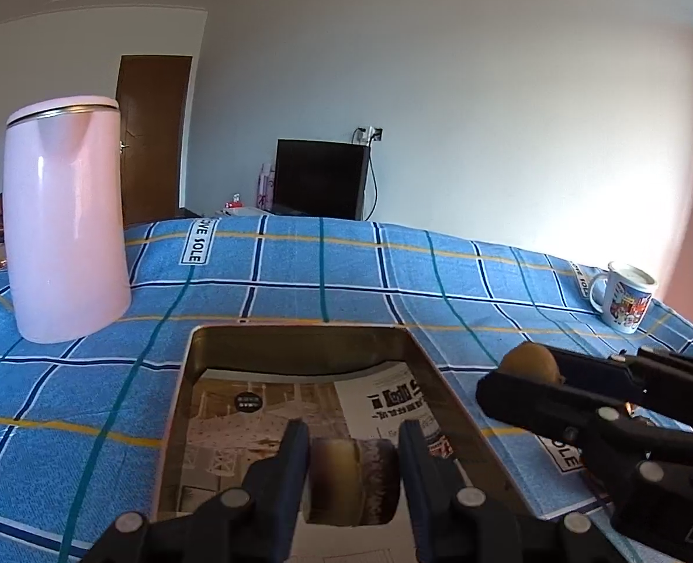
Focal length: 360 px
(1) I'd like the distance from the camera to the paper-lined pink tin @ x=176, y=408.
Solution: ~14.7 cm.
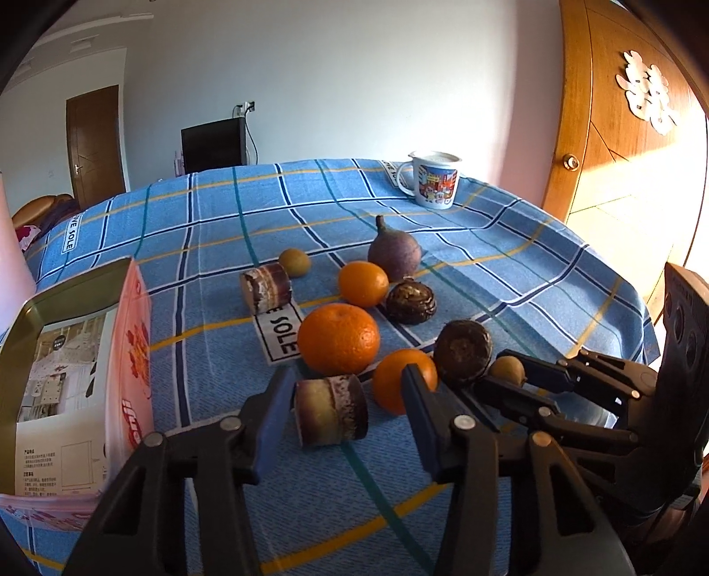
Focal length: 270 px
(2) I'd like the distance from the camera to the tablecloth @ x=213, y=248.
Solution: ~27.9 cm.
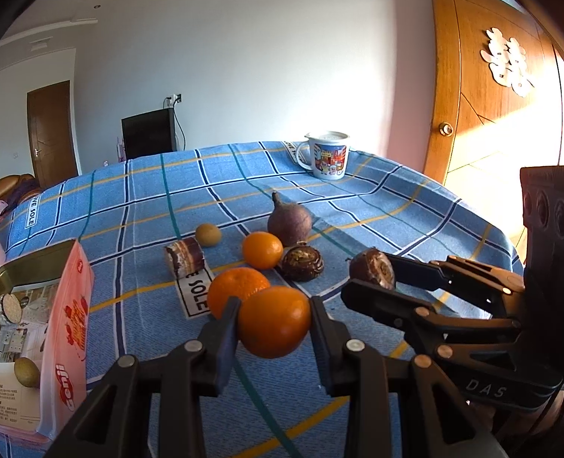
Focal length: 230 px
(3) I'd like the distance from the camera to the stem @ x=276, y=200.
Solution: ~24.4 cm.
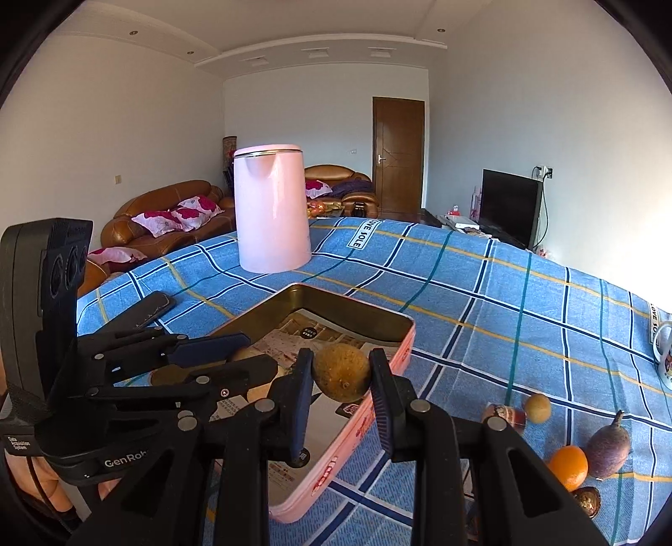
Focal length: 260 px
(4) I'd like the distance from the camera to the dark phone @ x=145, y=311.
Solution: ~30.4 cm.
